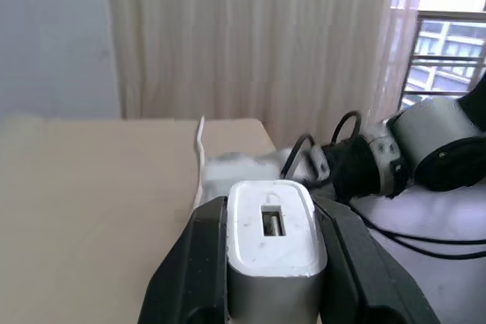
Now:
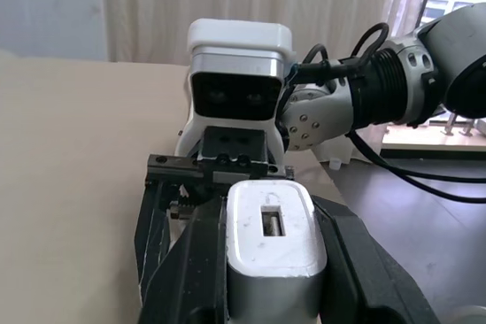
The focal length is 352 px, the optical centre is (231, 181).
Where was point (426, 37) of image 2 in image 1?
[393, 126]
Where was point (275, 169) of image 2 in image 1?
hidden
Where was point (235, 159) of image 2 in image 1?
hidden
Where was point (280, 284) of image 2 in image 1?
moved
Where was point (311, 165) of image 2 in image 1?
hidden
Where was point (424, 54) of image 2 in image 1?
[391, 144]
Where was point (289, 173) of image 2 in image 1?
hidden
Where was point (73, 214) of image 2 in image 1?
[107, 292]
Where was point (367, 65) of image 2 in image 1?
[344, 152]
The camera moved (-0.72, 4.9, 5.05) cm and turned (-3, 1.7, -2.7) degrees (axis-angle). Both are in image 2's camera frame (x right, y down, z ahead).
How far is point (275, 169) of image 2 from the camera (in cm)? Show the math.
In image 1: hidden, so can't triangulate
Estimated depth ≈ 18.7 cm
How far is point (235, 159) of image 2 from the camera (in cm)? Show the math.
In image 1: hidden, so can't triangulate
Estimated depth ≈ 17.6 cm
